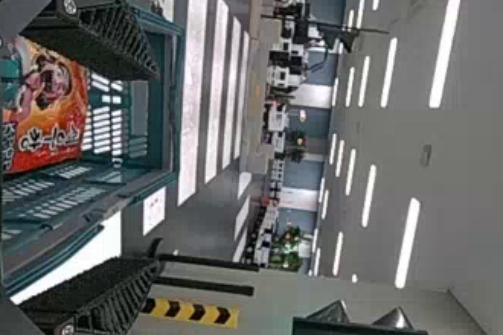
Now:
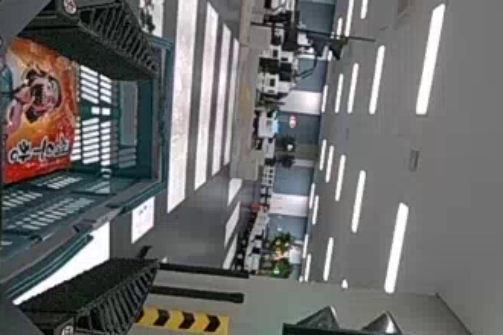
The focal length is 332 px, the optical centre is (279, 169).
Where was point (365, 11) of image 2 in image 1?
[377, 2]
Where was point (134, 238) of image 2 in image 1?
[145, 230]
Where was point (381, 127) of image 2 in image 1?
[393, 120]
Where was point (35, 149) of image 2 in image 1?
[46, 138]
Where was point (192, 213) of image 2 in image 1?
[202, 207]
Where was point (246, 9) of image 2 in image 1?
[256, 3]
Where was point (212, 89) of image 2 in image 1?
[222, 82]
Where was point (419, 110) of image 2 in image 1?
[433, 104]
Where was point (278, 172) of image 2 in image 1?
[287, 166]
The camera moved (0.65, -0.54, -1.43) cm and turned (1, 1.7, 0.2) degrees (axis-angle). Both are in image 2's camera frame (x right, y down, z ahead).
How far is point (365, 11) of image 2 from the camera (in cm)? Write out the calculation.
Same point in image 1: (377, 2)
Lens distortion: small
With the camera's turn undone = (377, 2) rotated by (-1, -1.7, -0.2) degrees = (365, 10)
Shift in y = 10 - 11 = -1 px, too small to triangulate
Estimated depth ≈ 802.9 cm
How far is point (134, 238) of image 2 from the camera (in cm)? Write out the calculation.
Same point in image 1: (145, 230)
Lens distortion: small
With the camera's turn undone = (145, 230) rotated by (-1, -1.7, -0.2) degrees = (133, 237)
Shift in x = 133 - 134 = -1 px, too small to triangulate
Estimated depth ≈ 255.1 cm
